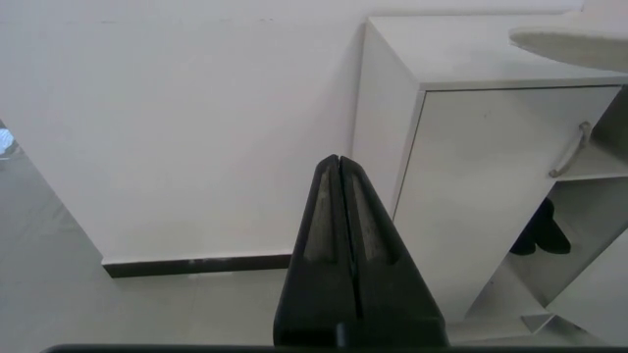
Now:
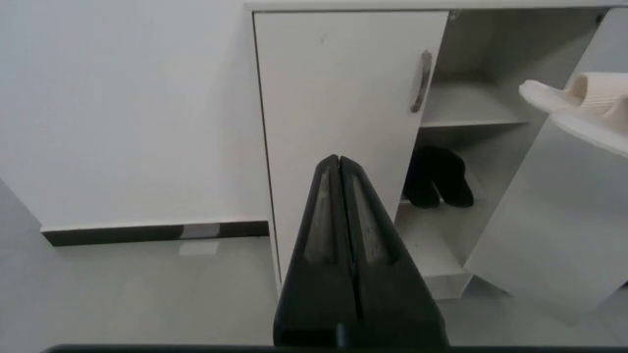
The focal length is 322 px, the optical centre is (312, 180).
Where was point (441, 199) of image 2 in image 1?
[536, 246]
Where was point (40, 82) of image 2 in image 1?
[126, 126]
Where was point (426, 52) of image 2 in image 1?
[585, 122]
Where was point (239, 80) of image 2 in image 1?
[330, 122]
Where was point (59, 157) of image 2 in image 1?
[132, 195]
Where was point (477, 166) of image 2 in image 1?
[567, 208]
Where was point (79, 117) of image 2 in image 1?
[160, 158]
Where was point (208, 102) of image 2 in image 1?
[294, 143]
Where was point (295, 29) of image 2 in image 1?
[463, 106]
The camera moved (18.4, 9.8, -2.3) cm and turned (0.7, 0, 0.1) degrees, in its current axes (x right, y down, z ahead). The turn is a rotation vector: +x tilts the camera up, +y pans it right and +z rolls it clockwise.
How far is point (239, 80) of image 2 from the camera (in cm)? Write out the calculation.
Match in image 1: (330, 122)
Lens distortion: small
Without the rotation = (330, 122) rotated by (-0.7, 0, -0.1) degrees = (330, 126)
Shift in x = 330 - 239 = 91 px
Pixels from centre = 330 - 312 = 18 px
Depth = (focal length · move right - pixels from centre · move ahead) / shift = (322 · 18.4 - 18 · (-2.3)) / 91 = (5924.8 - (-41.4)) / 91 = 5966.2 / 91 = 65.6 cm
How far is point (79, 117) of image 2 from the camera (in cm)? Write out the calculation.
Match in image 1: (160, 158)
Lens distortion: small
Without the rotation = (160, 158) rotated by (-0.7, 0, -0.1) degrees = (160, 162)
Shift in x = 160 - 79 = 81 px
Pixels from centre = 160 - 312 = -152 px
Depth = (focal length · move right - pixels from centre · move ahead) / shift = (322 · 18.4 - (-152) · (-2.3)) / 81 = (5924.8 - 349.6) / 81 = 5575.2 / 81 = 68.8 cm
